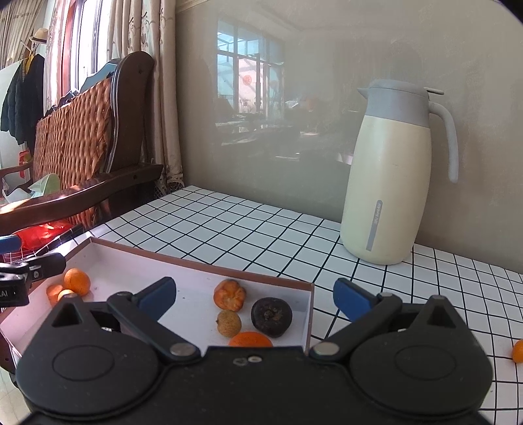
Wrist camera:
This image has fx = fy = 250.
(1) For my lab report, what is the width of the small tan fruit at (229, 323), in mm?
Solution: 26
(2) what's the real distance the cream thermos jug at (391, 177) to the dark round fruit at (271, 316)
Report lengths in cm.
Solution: 23.2
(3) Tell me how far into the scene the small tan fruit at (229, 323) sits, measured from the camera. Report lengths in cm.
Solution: 22.7
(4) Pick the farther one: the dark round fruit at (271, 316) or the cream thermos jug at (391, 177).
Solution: cream thermos jug
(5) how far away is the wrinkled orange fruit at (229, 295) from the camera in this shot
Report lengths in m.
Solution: 0.256
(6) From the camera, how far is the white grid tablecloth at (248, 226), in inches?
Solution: 17.9
